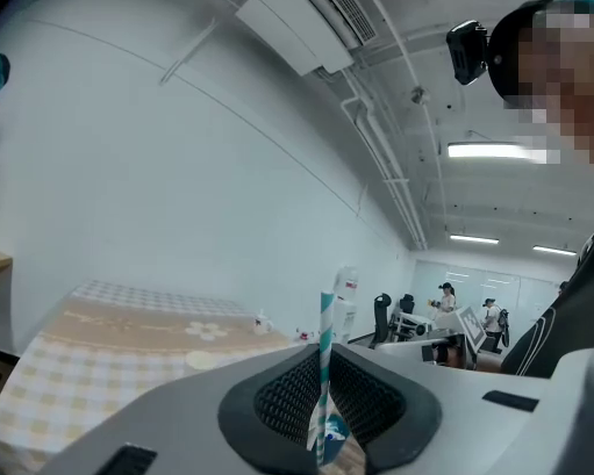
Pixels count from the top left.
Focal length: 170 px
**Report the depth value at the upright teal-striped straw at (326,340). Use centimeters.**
8.9 centimeters

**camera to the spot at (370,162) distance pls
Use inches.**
98.2 inches

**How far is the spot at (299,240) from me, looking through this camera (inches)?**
65.3 inches

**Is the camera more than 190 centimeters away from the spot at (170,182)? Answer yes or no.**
No

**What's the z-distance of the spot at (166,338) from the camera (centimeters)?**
49.3 centimeters

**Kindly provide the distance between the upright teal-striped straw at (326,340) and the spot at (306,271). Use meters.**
1.669 meters

